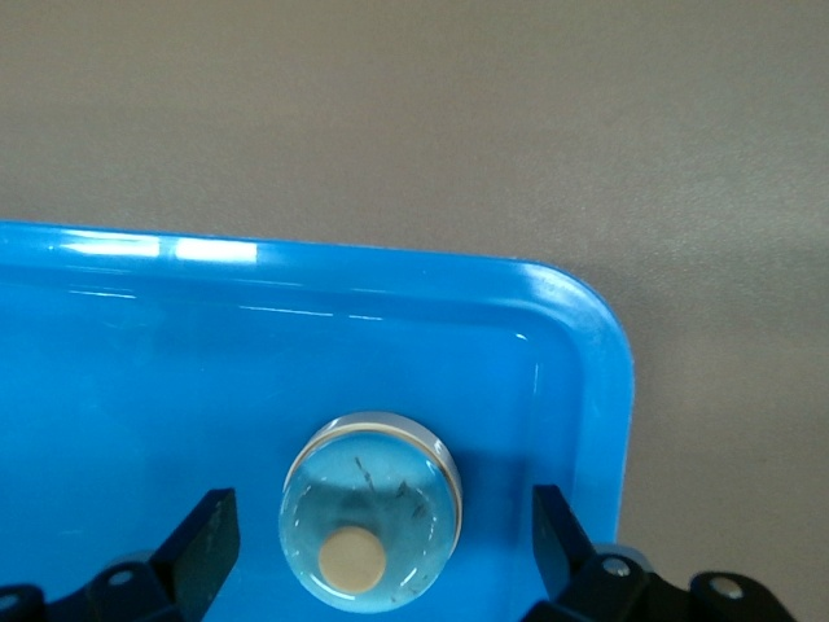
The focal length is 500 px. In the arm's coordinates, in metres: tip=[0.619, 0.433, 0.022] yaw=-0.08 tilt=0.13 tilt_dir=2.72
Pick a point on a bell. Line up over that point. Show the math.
Bell: at (371, 511)
Where the gripper would land: (384, 495)
Offset right in the picture ≈ -0.001 m
Offset up in the picture ≈ 0.002 m
Picture right, in the arm's axes = (cos(yaw), sin(yaw)) = (cos(-0.08), sin(-0.08)) = (0.997, -0.080)
Picture up, in the arm's axes = (-sin(yaw), cos(yaw)) = (0.080, 0.997)
Move = offset right × picture right + offset up × picture up = -0.001 × (0.997, -0.080) + 0.002 × (0.080, 0.997) = (-0.001, 0.002) m
Target = tip + move = (0.619, 0.433) + (-0.001, 0.002) = (0.618, 0.435) m
Length of the move = √((-0.001)² + 0.002²) = 0.002 m
Lined up before the move (within 0.02 m)? 0.002 < 0.02, so yes
